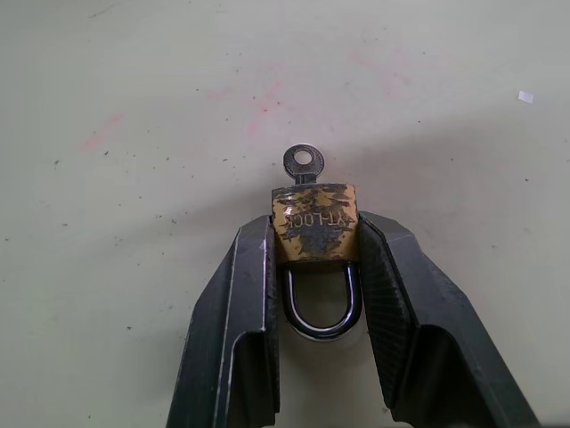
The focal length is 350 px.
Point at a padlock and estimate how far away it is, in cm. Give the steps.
Position in the image: (315, 216)
Endpoints: (311, 146), (321, 341)
Span in pixels = sqrt((321 - 311)^2 + (341 - 146)^2) = 195 px
Real span ≈ 5.4 cm
Distance from the camera = focal length * real span / span in pixels = 350 * 5.4 / 195 = 9.7 cm
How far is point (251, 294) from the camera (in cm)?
6.7
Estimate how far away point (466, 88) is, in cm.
13.2
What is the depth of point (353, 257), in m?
0.09
